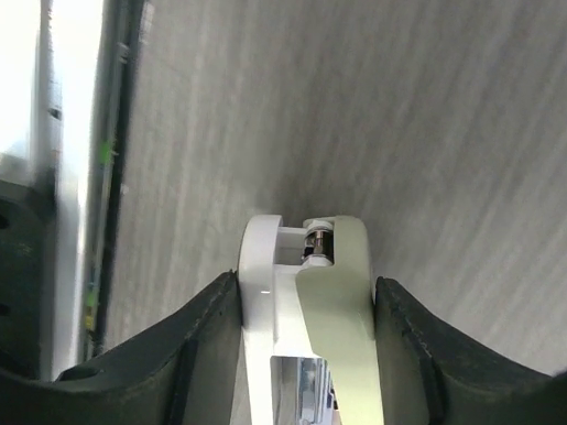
sensor-to-spot at (213, 264) distance = 18.6 centimetres.
Euclidean the spot at (226, 389)–the spot at (411, 101) = 10.4 centimetres.
camera range to the spot at (226, 389) = 12.2 centimetres.
